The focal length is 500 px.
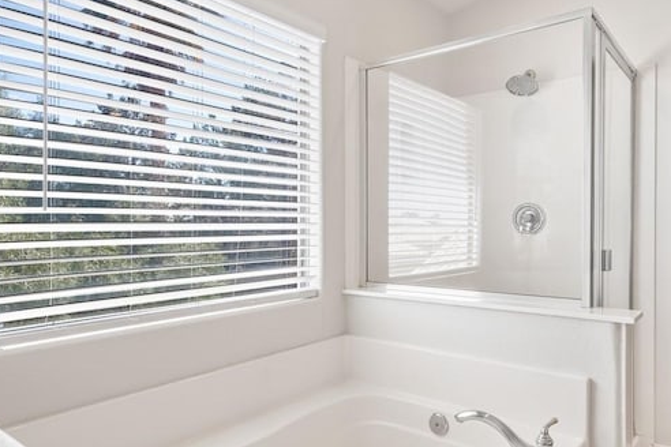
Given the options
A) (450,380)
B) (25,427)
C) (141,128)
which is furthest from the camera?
(450,380)

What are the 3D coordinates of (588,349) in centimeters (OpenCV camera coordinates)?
(88, 44, 169)

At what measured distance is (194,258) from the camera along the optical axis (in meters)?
1.81

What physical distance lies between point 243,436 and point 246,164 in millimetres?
1006

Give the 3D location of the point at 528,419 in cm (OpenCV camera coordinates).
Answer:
(71, 72, 180)

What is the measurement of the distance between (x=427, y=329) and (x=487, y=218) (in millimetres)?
568

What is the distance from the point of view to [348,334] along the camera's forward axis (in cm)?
240

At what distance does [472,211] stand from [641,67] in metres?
1.18

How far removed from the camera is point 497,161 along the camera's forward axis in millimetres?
2213

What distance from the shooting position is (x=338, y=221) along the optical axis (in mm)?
2360

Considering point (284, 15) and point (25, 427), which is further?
point (284, 15)

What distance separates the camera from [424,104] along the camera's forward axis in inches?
95.7

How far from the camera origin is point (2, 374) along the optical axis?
132cm

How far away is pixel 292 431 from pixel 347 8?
1906mm

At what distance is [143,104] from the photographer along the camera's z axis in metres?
1.66

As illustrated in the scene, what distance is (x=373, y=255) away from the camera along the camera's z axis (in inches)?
96.0

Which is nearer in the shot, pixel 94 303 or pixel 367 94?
pixel 94 303

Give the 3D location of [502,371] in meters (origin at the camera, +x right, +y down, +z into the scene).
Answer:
(0.64, 0.56, 1.87)

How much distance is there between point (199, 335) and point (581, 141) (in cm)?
159

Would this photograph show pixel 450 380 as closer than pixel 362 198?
Yes

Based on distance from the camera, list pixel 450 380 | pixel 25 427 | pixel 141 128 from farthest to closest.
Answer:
1. pixel 450 380
2. pixel 141 128
3. pixel 25 427

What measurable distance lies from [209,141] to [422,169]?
1044mm

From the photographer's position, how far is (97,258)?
1.55 meters
